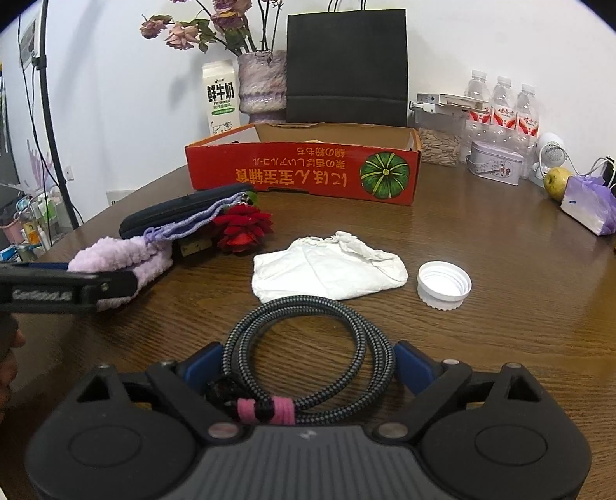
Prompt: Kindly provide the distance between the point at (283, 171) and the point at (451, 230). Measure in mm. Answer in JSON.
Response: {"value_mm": 218}

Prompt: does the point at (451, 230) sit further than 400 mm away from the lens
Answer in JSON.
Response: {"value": false}

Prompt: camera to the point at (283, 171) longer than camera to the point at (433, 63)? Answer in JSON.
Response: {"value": false}

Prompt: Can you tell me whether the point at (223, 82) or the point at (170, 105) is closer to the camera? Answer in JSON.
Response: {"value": "point at (223, 82)"}

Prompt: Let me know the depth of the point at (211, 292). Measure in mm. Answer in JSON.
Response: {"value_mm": 212}

